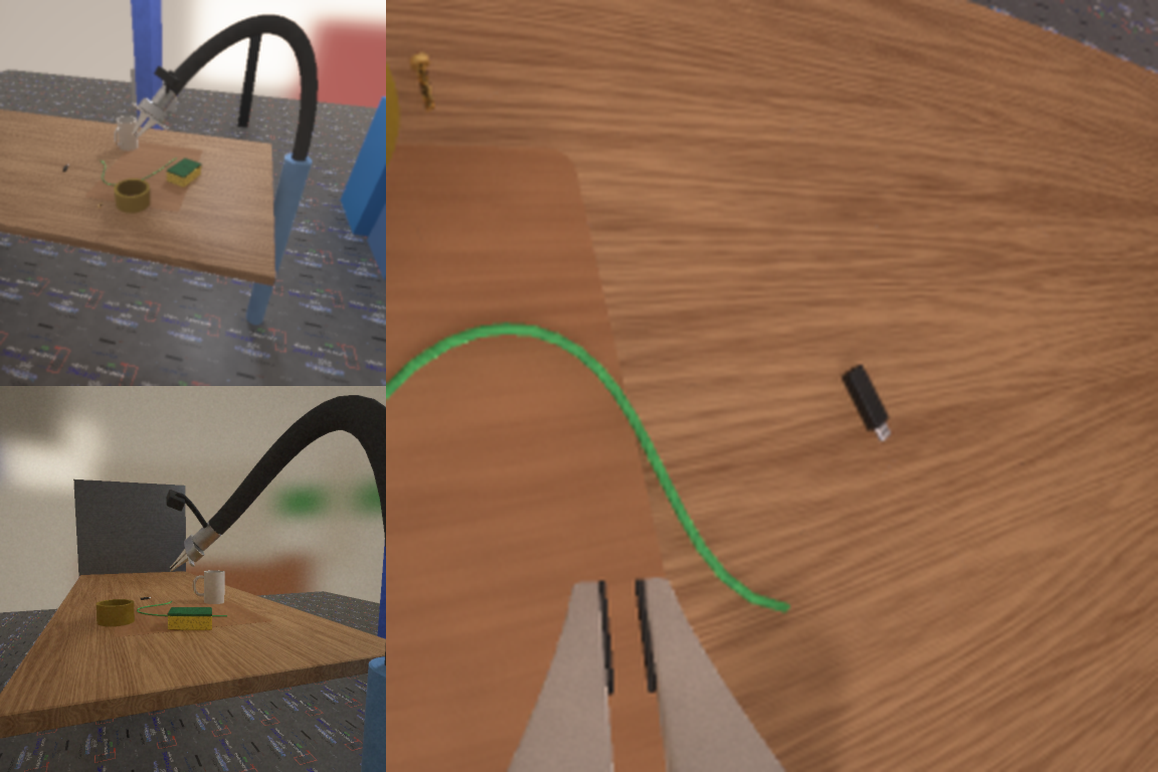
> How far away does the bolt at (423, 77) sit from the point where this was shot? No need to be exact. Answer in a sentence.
It's 30 centimetres away.
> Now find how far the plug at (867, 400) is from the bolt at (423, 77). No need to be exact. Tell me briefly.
24 centimetres
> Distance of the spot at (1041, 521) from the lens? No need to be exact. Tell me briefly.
49 centimetres or so.
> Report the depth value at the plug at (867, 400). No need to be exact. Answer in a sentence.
It's 41 centimetres away.
